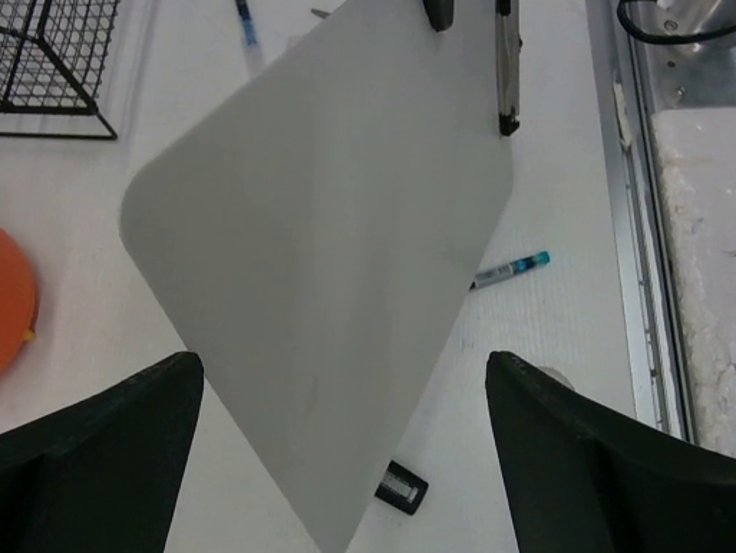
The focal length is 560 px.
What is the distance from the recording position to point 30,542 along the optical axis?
0.237 feet

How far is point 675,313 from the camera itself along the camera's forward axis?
1.314 ft

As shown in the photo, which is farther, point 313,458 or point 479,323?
point 479,323

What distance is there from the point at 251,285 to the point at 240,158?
0.116ft

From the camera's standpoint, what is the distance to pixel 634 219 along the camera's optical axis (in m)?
0.427

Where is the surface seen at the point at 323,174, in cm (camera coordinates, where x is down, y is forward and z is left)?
(-3.3, 18.2, 1.4)

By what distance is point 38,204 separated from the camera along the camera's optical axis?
0.444 metres

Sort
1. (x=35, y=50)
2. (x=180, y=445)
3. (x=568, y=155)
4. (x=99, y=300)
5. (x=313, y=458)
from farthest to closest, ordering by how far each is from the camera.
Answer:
(x=35, y=50), (x=568, y=155), (x=99, y=300), (x=313, y=458), (x=180, y=445)

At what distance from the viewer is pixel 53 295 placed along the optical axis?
41.9 cm

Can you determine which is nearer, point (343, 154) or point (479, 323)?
point (343, 154)

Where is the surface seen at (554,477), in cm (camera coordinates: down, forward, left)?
(3.5, 9.5, -3.2)

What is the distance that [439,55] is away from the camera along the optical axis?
0.813 feet

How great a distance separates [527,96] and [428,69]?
25.3cm

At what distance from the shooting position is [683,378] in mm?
386

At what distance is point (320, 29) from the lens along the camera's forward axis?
16.8cm

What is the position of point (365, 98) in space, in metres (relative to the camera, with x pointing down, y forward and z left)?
(-0.061, 0.197, 0.001)

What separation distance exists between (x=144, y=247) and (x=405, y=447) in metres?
0.292

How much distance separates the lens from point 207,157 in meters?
0.135

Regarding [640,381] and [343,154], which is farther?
[640,381]

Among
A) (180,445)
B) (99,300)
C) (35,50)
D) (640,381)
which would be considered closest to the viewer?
(180,445)

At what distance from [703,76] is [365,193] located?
1.265 ft

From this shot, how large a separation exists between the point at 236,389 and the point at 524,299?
289 mm

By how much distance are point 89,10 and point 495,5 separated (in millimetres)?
382
